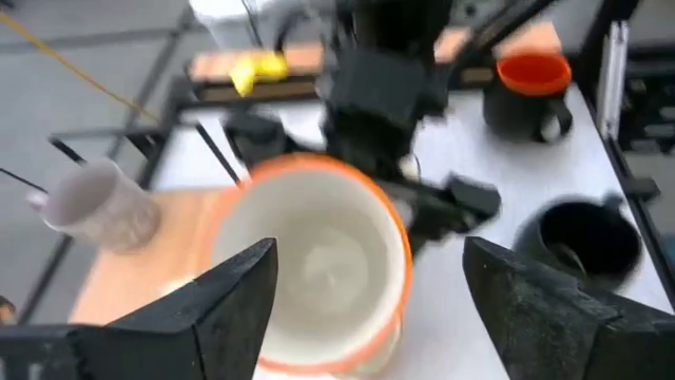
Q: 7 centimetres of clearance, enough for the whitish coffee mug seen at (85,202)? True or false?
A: false
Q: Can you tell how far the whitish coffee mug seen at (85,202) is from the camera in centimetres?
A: 45.8 centimetres
